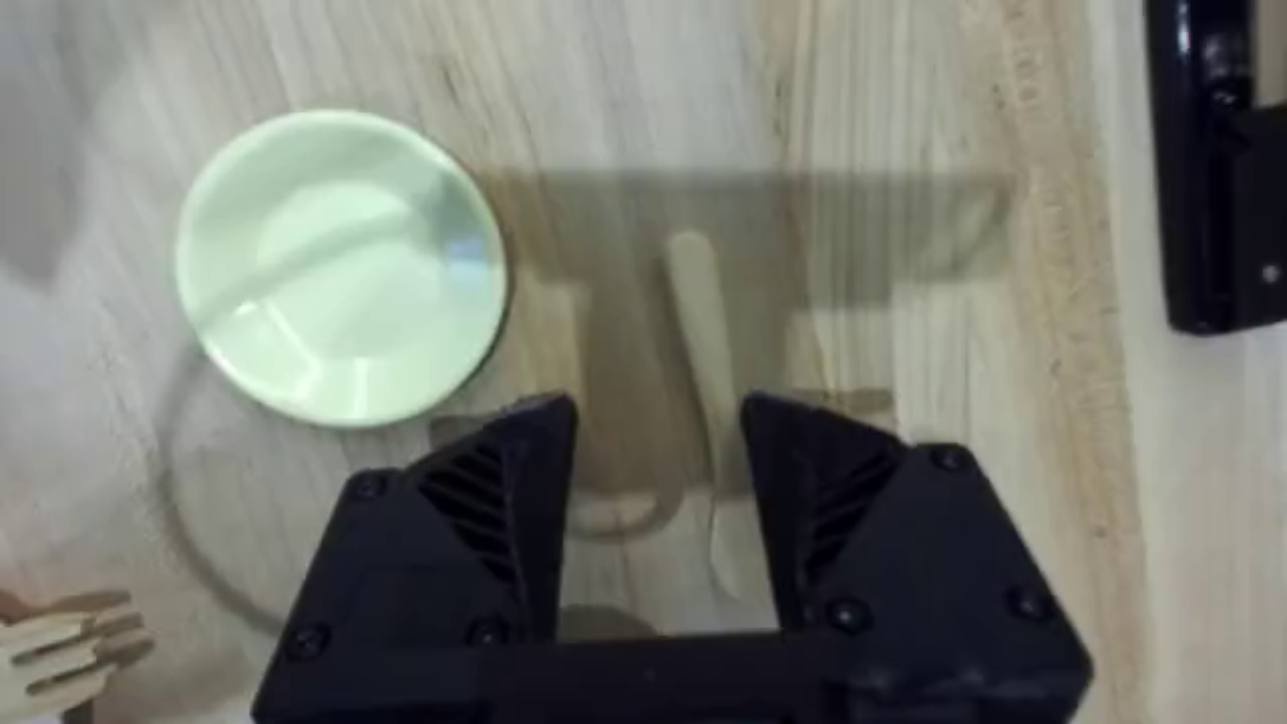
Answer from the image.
(1) Jaw opening for the pale-yellow round plate, in centimeters?
Solution: 8.1
(2) What's the camera's distance to the pale wooden spoon, in centimeters?
Solution: 20.7
